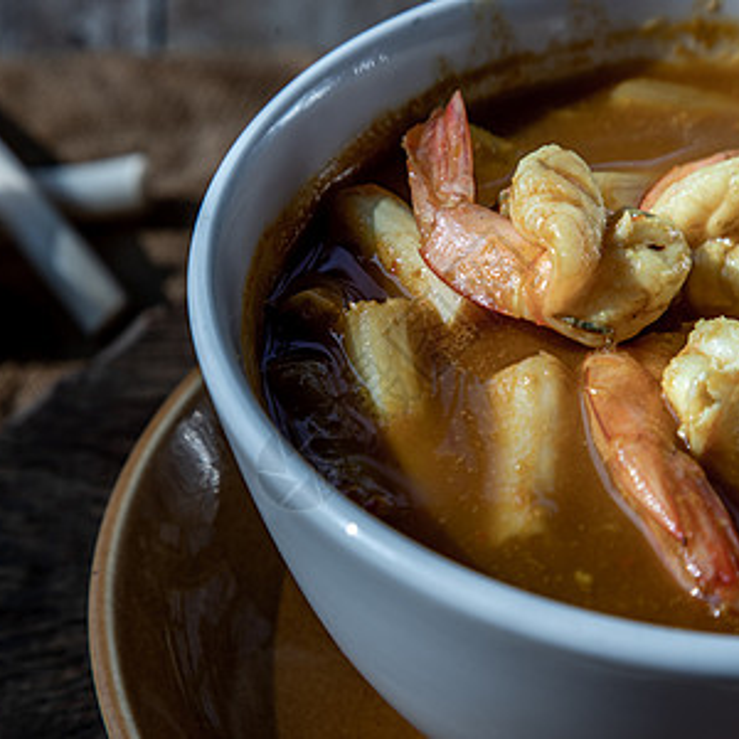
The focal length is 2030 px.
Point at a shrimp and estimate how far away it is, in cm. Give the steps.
Location: (535, 237)
Opposite edges: (407, 166), (663, 309)
Size in the image = √((663 − 407)² + (309 − 166)²) = 293 px
Real size ≈ 5.5 cm
Depth = focal length × real size / size in the image = 2030 × 5.5 / 293 = 38.1 cm
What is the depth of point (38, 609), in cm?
45.9
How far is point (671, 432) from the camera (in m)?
0.36
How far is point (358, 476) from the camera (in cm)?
36.7
